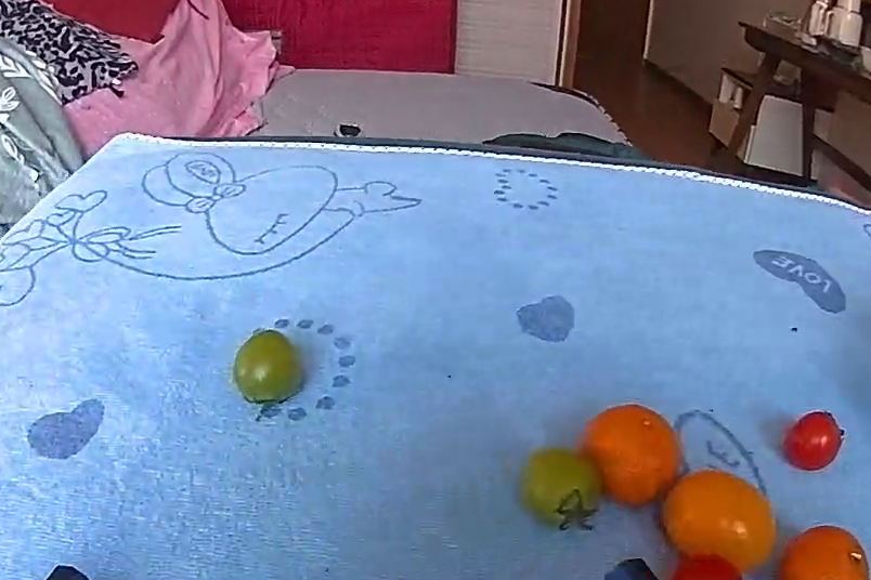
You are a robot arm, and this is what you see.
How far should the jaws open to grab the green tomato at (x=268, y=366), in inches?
1.1
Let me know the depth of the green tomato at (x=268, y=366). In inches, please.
10.5
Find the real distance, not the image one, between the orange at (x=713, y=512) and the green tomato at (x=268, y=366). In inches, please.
7.0
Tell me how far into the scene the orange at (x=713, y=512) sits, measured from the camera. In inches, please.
8.1
